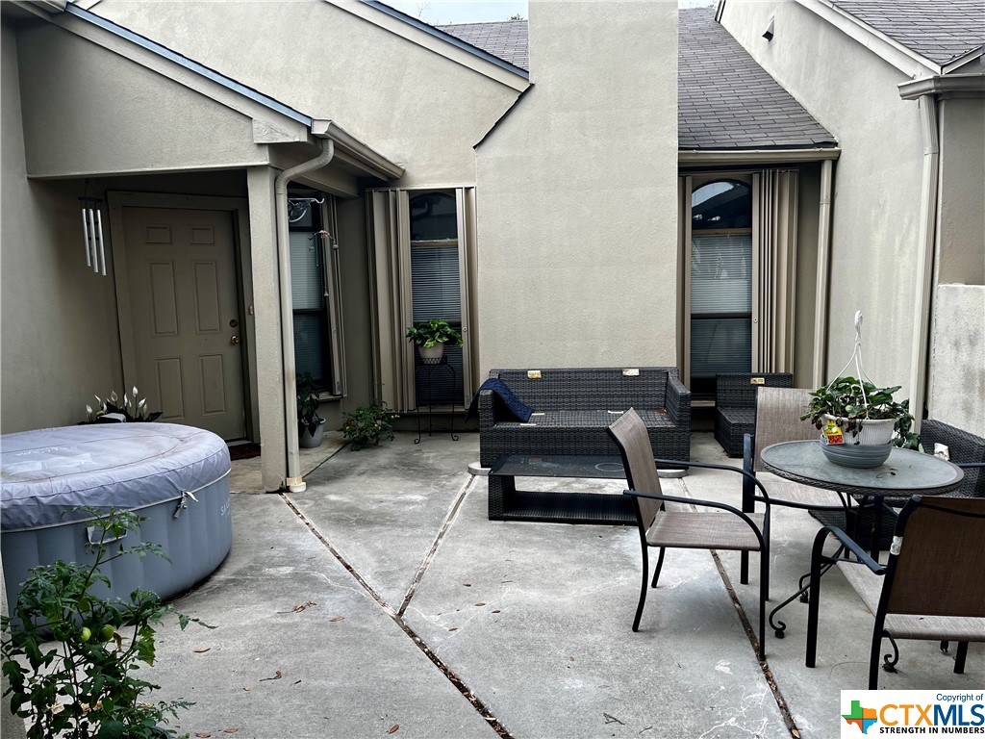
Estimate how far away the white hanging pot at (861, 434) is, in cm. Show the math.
Opposite edges: (822, 429), (895, 433)
Actual size ~ 34.4 cm
Size in the image = sqrt((895 - 822)**2 + (433 - 429)**2) = 73 px
Focal length ~ 790 px
Distance from the camera = focal length * actual size / size in the image = 790 * 34.4 / 73 = 372.3 cm
